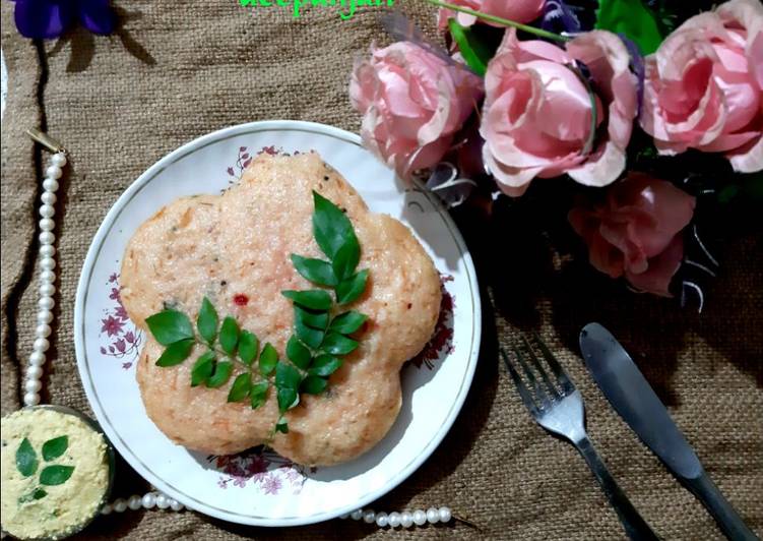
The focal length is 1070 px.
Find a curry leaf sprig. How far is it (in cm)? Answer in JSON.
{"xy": [306, 337], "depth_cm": 61.4}
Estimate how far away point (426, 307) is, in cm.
62.5
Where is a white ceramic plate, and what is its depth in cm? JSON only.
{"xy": [269, 472], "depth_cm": 65.8}
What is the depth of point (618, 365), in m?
0.647
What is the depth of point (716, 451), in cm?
66.4
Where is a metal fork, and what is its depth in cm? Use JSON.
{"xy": [568, 423], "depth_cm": 65.6}
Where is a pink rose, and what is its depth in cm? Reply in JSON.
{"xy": [557, 110], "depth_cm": 51.3}
